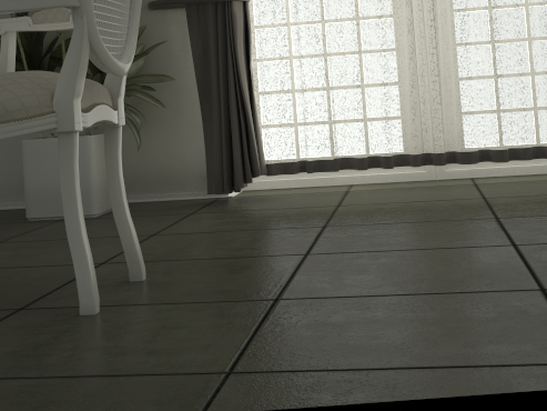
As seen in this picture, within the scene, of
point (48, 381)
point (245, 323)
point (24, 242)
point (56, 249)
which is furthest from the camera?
point (24, 242)

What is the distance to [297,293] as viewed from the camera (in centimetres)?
234

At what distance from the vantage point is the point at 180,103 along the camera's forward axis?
4762mm

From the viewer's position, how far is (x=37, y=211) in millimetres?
4308

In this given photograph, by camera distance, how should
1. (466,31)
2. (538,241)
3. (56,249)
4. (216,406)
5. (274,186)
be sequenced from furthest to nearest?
(274,186) → (466,31) → (56,249) → (538,241) → (216,406)

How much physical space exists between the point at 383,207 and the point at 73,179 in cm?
189

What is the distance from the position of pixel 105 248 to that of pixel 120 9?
1.07 metres

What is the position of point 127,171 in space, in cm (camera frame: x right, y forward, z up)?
(-72, 484, 16)

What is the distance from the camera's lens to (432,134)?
14.9 ft

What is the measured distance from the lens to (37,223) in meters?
4.19

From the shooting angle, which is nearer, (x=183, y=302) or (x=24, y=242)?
(x=183, y=302)

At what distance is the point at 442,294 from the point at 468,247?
641mm

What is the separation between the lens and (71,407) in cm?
158

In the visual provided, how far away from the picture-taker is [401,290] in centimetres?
229

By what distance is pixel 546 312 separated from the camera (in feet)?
6.52

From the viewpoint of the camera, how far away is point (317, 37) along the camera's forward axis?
4.58m

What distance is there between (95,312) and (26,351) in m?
0.32

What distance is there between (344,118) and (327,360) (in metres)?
2.97

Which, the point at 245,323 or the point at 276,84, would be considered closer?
the point at 245,323

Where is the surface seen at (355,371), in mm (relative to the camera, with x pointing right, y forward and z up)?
(134, 1670, -268)

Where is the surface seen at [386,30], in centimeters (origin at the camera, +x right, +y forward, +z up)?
(53, 456, 82)

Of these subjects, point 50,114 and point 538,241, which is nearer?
point 50,114

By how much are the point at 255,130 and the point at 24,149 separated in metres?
1.03
